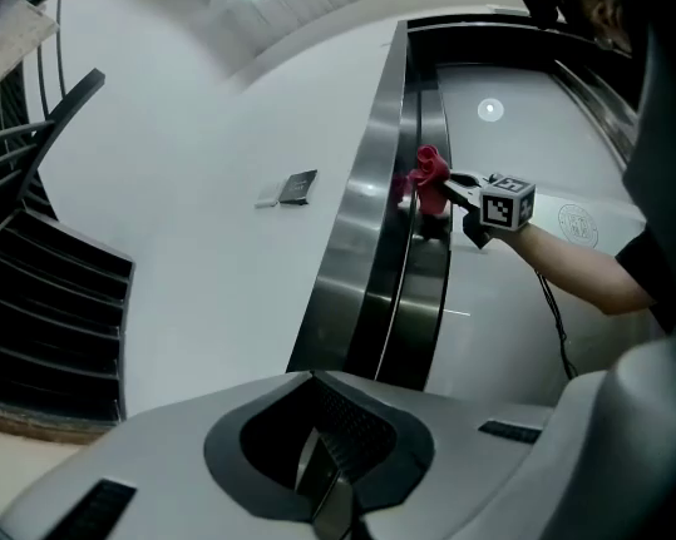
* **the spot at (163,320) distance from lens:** 20.3 inches
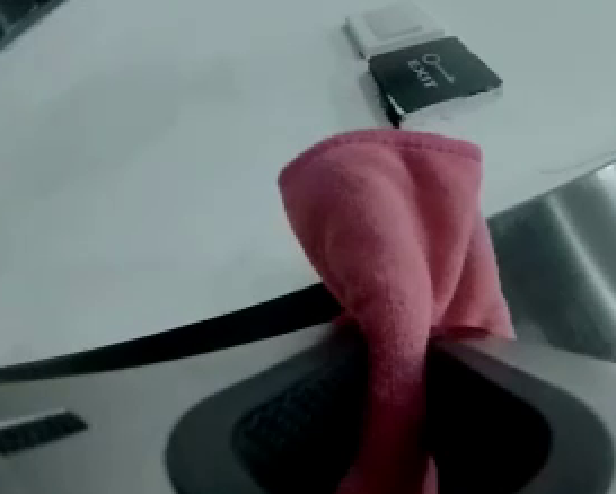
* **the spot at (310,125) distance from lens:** 9.8 inches
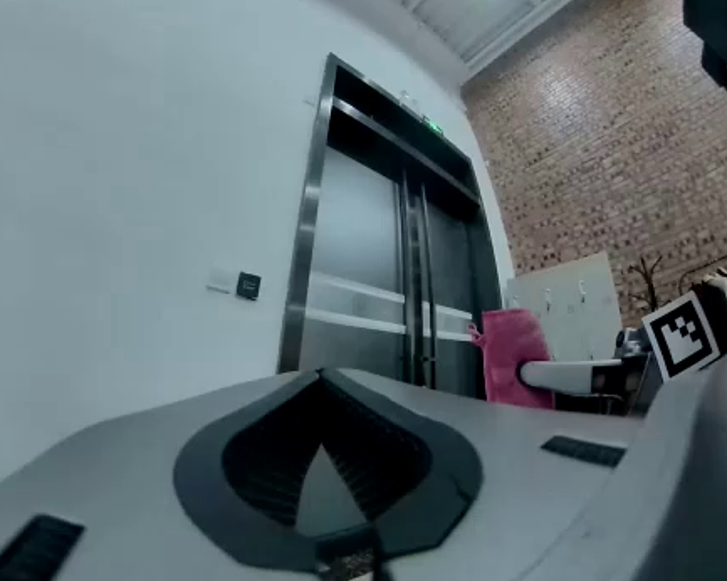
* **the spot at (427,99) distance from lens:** 94.2 inches
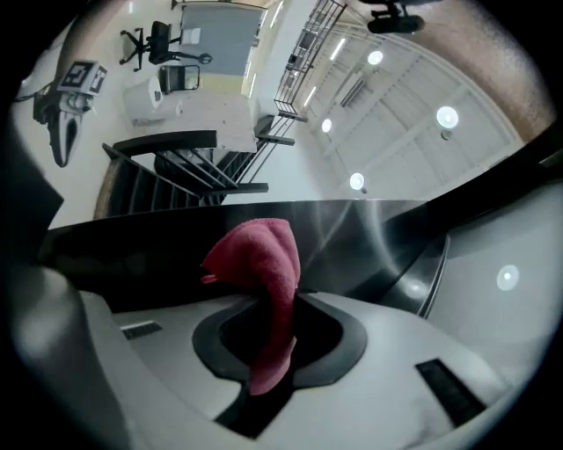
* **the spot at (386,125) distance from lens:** 112.1 inches
